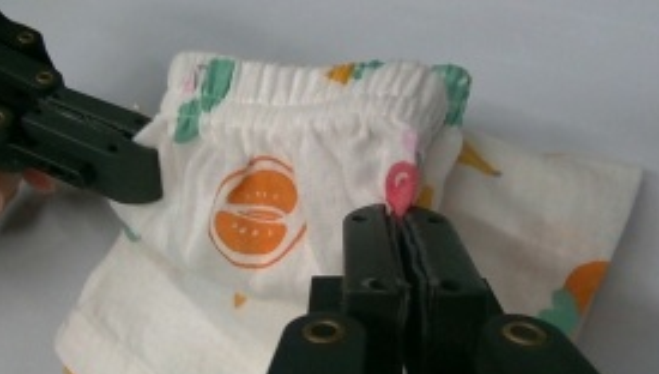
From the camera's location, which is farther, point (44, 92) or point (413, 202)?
point (44, 92)

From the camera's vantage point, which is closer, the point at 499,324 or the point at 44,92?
the point at 499,324

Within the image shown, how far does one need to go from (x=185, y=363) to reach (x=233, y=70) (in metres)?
0.09

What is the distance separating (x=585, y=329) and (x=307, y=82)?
90 mm

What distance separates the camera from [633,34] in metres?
0.15

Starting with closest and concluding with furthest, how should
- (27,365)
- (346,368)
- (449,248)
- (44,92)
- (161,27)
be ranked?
(346,368) → (449,248) → (44,92) → (27,365) → (161,27)

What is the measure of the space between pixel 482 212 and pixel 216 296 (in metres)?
0.09

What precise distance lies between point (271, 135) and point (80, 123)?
0.221 feet

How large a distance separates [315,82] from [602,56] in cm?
8.8

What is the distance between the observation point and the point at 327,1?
9.20 inches

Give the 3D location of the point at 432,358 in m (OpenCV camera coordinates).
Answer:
(0.014, 0.024, 0.071)

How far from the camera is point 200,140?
15.0 cm

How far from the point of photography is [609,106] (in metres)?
0.14

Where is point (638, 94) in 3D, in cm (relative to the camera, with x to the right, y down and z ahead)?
(8.5, -2.5, 14.2)

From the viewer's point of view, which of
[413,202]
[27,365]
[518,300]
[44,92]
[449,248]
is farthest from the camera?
[27,365]

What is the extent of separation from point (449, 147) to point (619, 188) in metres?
0.05

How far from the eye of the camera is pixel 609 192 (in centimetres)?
13.1

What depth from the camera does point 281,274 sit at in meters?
0.13

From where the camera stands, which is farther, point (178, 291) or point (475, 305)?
point (178, 291)

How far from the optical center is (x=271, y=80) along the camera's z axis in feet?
0.47

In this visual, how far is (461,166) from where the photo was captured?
0.505ft

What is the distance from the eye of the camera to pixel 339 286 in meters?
0.09

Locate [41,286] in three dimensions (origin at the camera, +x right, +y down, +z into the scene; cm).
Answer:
(-12.4, 4.3, 22.5)
